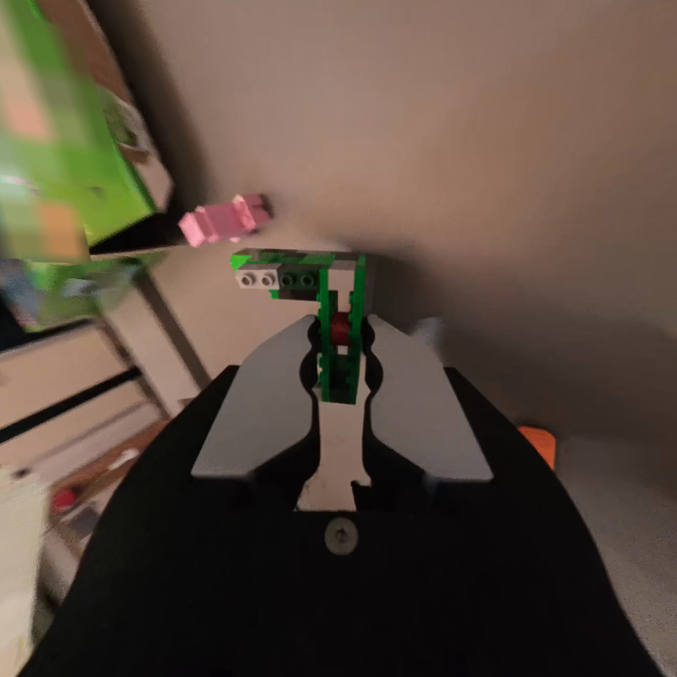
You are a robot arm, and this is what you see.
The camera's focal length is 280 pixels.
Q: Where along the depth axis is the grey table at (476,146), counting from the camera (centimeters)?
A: ~9.7 centimeters.
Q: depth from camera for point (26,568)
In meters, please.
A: ~0.204 meters.
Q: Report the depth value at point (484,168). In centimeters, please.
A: ~9.8 centimeters.
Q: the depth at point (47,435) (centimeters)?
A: ~260.4 centimeters.
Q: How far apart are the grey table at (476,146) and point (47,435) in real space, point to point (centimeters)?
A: ~381.4 centimeters.
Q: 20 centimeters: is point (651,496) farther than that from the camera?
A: No.
